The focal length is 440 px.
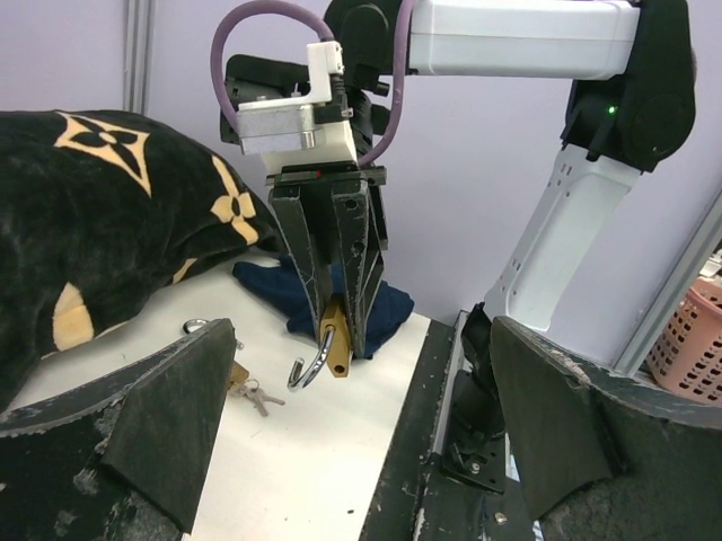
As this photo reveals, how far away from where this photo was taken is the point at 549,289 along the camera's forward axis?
43.7cm

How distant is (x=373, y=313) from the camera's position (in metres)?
0.644

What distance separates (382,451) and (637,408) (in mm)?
432

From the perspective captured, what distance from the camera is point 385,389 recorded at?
56.5 centimetres

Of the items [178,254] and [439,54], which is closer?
[439,54]

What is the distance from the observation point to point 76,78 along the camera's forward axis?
774 millimetres

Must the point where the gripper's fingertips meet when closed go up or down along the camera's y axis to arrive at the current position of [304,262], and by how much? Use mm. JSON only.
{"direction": "up", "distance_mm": 24}

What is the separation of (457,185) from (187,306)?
1.551ft

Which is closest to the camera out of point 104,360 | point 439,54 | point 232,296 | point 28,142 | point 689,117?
point 439,54

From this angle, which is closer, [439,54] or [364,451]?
[439,54]

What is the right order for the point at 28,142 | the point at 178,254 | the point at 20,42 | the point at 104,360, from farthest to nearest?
the point at 20,42 > the point at 178,254 > the point at 104,360 > the point at 28,142

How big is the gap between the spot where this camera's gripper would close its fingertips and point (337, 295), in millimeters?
173

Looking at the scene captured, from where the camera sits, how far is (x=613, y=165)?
38.0 centimetres

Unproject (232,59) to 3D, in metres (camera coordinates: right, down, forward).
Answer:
(-0.098, -0.154, 0.318)

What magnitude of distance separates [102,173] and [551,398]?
51.2 cm

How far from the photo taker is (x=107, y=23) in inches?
30.00

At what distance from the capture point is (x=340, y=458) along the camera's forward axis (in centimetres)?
44.6

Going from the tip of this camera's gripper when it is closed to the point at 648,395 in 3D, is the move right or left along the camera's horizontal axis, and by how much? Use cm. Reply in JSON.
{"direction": "right", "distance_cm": 5.5}

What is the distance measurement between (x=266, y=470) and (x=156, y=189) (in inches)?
13.82

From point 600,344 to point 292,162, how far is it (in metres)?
0.702

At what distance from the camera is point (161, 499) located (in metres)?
0.095

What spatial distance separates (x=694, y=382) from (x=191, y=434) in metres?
0.856

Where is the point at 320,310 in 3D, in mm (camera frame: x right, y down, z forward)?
(-33, 28, 308)

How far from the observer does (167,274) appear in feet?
1.820

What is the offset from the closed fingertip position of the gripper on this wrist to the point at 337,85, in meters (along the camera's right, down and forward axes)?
(-0.014, -0.118, 0.085)

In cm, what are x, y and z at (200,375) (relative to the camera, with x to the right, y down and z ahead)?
(-4.5, 2.8, 11.7)

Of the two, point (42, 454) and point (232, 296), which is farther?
point (232, 296)
